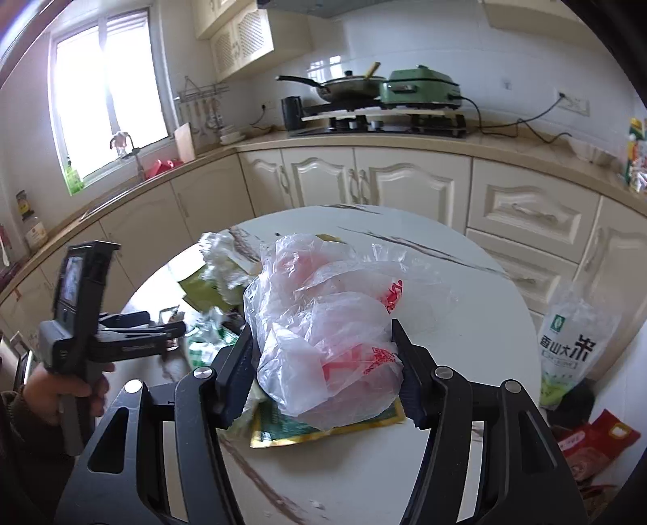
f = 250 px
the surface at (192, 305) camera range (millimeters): 263
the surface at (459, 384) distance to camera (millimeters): 65
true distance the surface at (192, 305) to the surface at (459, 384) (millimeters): 279
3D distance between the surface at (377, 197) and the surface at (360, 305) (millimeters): 792
